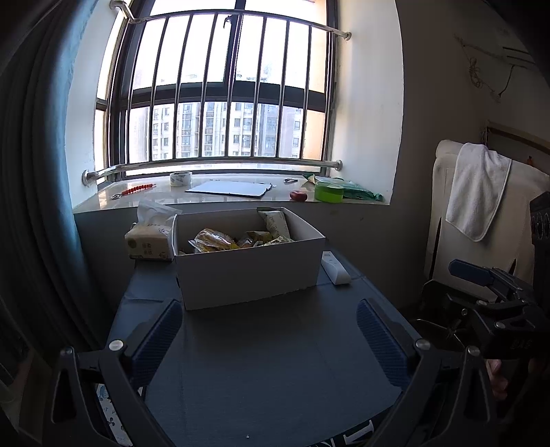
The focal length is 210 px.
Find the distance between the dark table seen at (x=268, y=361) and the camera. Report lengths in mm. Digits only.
279

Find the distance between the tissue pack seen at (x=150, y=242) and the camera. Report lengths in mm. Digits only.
469

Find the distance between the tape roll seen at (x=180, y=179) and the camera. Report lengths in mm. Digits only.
774

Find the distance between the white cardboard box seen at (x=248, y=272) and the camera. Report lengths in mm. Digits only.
371

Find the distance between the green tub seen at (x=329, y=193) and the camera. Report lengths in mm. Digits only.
665

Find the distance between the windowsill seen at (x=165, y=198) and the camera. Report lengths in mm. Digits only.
612

